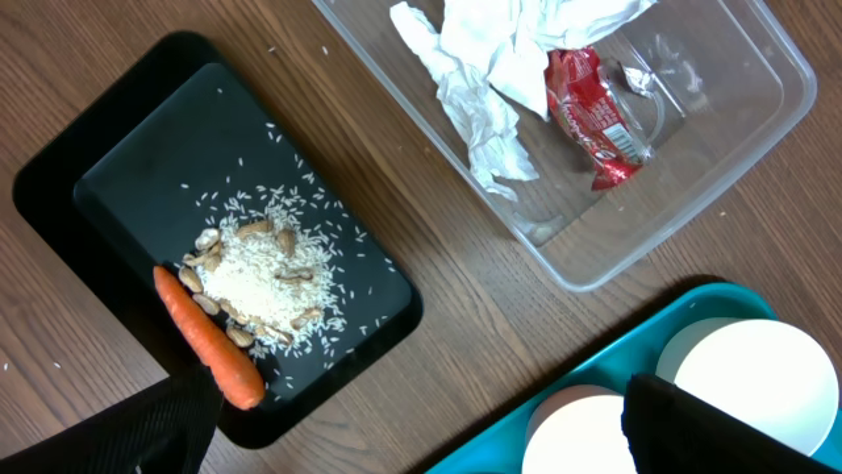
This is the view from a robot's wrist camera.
Let me know if the carrot seen at (208,336) or the black tray seen at (145,171) is nearer to the fingertips. Format: JSON
Answer:
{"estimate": "carrot"}
Say how the jaws should travel, in their own frame, to arrive at the napkin seen at (487,79). Measure in mm. Format: JSON Count right and up and forward as positive.
Answer:
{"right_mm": 44, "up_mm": 41, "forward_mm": 243}
